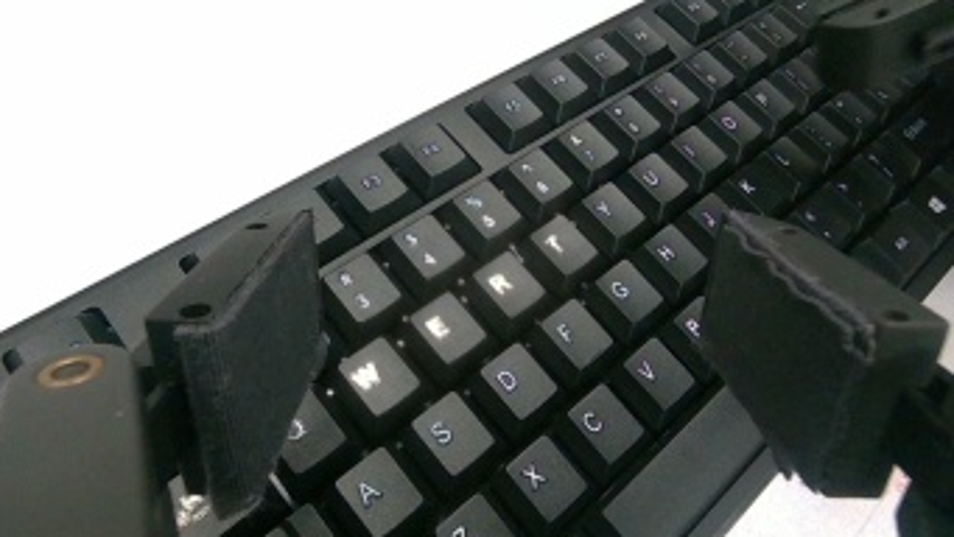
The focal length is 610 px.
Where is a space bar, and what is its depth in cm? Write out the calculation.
Pixel: (647, 518)
Opposite edges: (653, 462), (703, 511)
Size in pixels = sqrt((703 - 653)^2 + (511 - 462)^2) = 70 px
Actual size ≈ 1.5 cm
Depth = focal length * actual size / size in pixels = 610 * 1.5 / 70 = 13.1 cm
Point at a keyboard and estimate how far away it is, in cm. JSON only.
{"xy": [524, 465], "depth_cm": 12.5}
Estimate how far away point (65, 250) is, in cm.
14.8
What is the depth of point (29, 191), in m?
0.154
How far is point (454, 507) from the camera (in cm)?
12.2
